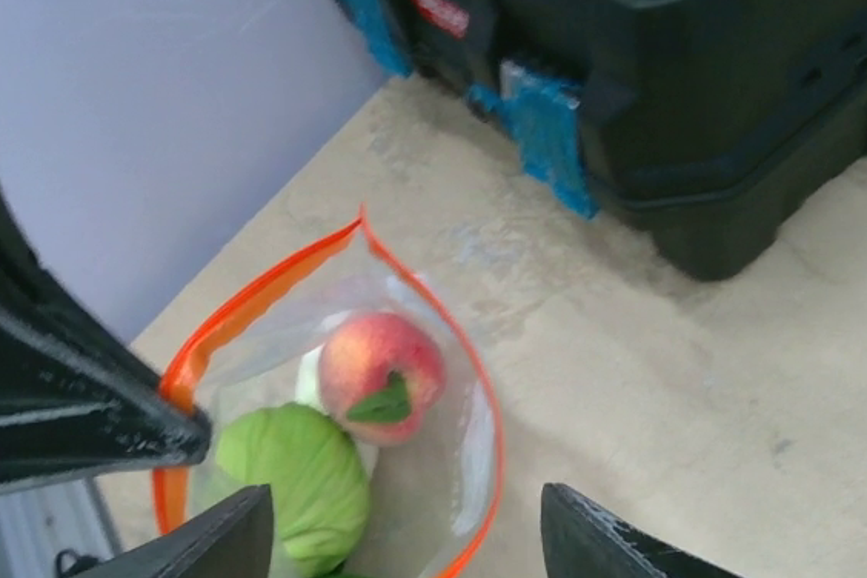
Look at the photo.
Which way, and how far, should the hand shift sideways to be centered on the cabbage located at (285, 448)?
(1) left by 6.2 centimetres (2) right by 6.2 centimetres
1
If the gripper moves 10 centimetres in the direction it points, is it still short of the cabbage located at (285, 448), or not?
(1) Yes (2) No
1
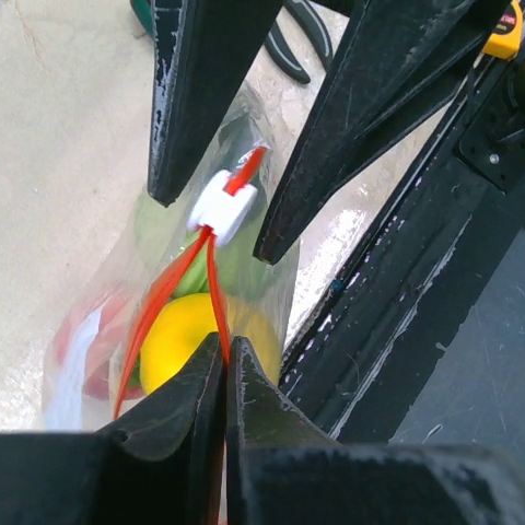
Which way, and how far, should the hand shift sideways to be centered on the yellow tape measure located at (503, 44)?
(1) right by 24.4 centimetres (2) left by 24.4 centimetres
1
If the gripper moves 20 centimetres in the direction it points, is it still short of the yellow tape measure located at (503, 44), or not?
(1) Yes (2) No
1
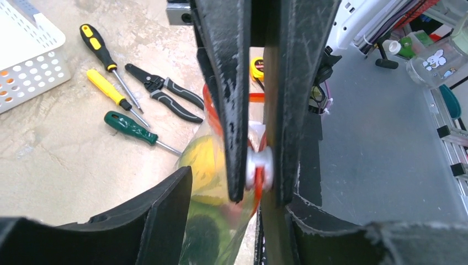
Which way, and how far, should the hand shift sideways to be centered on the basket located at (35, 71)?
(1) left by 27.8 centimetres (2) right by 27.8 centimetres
1
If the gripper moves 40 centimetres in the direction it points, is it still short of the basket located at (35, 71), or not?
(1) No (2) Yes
1
